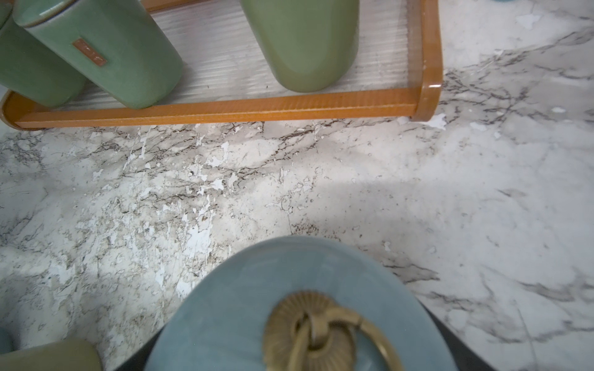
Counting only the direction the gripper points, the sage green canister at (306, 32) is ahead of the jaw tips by 8.4 cm.
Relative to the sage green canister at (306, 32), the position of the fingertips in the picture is lower.
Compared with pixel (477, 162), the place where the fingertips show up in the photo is lower.
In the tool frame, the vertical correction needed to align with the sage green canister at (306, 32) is 10.8 cm up.
